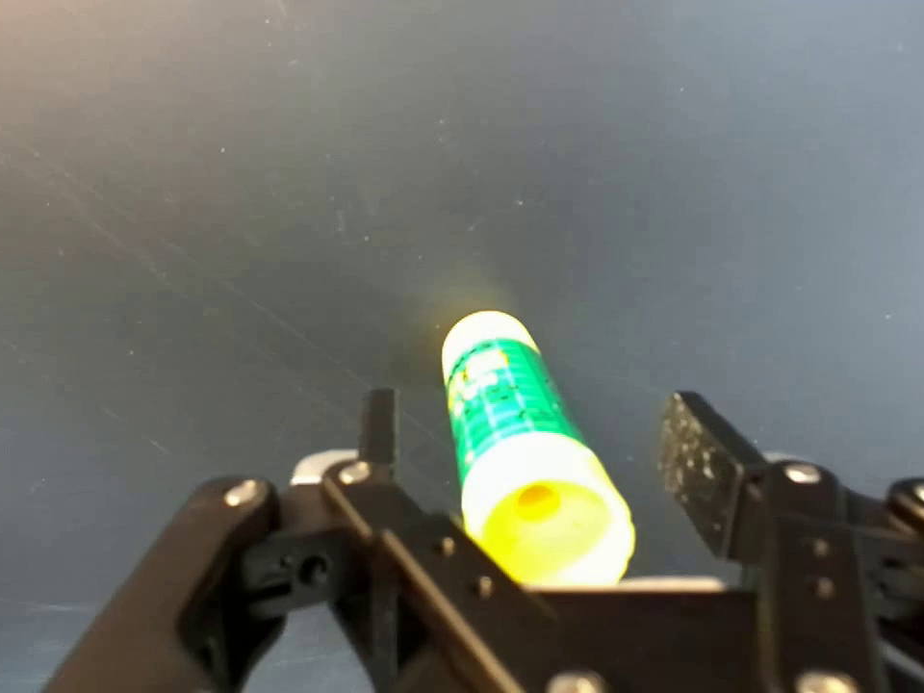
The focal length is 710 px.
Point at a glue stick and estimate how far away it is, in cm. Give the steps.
Position in the image: (546, 511)
Edge pixels: (461, 495), (577, 429)
Apparent span = √((577 − 461)² + (495 − 429)²) = 133 px
Real span ≈ 2.7 cm
Depth = focal length × real span / apparent span = 710 × 2.7 / 133 = 14.4 cm
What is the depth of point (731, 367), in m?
0.239
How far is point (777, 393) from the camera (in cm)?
24.2
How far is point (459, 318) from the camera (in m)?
0.234
